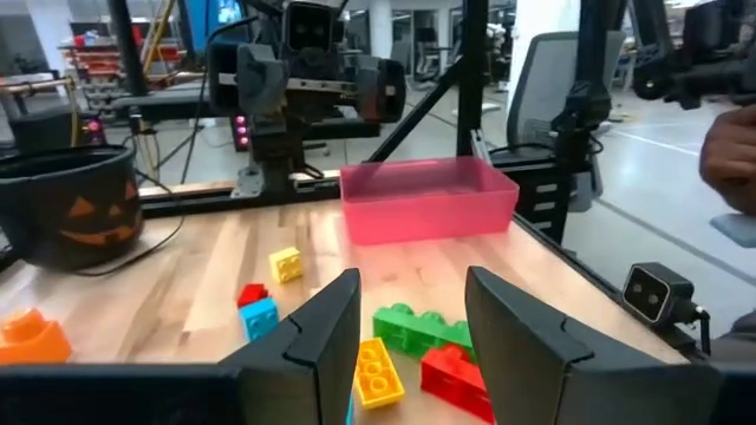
Prompt: Does the yellow brick lie closer than 80 cm to the tips of the claw?
Response: yes

